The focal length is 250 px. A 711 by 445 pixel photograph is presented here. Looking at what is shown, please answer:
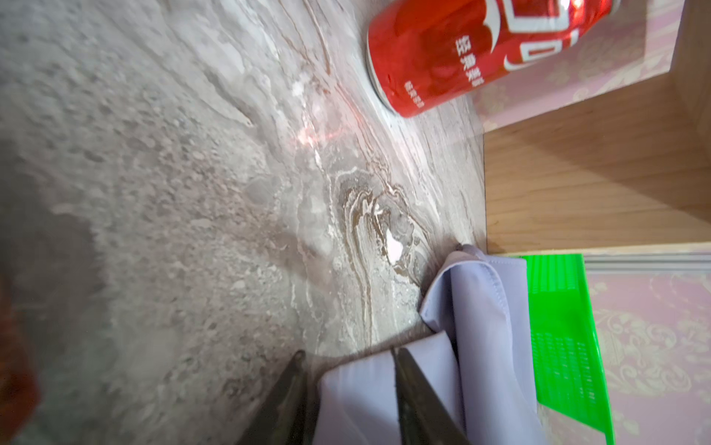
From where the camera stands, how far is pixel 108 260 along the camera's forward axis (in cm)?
6.1

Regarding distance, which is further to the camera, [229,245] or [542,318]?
[542,318]

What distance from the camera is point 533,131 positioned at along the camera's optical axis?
14.44 inches

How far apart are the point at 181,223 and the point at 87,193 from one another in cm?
2.1

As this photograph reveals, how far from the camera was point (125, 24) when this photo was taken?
0.225 ft

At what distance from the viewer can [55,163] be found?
0.056 m

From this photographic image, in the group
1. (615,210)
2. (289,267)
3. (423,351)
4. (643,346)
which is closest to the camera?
(289,267)

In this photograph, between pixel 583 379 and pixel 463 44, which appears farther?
pixel 583 379

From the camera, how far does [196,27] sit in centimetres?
8.3

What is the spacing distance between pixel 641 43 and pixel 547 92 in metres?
0.096

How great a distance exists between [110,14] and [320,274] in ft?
0.332

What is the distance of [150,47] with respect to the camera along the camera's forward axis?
7.2 centimetres

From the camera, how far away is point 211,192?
0.266 feet

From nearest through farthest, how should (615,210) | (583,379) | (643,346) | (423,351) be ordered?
(423,351) → (615,210) → (583,379) → (643,346)

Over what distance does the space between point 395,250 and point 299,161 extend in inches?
3.35

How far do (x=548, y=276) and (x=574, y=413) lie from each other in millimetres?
205

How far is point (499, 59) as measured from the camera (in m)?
0.130

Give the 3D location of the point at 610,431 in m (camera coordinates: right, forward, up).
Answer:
(0.372, 0.373, -0.284)

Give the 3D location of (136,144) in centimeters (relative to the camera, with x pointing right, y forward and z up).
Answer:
(-6.0, 6.8, 2.0)

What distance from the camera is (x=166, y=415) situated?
6.6 centimetres

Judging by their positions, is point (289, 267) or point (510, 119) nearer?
point (289, 267)

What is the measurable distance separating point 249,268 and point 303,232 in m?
0.027

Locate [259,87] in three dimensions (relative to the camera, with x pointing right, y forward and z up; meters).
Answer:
(-0.039, 0.099, 0.051)
